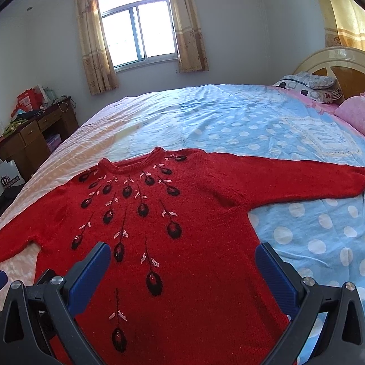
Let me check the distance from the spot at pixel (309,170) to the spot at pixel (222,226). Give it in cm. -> roughly 23.0 cm
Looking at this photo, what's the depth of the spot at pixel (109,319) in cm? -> roughly 13.7 cm
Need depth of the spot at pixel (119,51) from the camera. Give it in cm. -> roughly 159.7 cm
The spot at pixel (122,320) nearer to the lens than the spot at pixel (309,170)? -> yes
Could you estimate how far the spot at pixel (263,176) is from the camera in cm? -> roughly 28.3 cm
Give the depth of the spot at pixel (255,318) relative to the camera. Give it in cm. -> roughly 12.2 cm
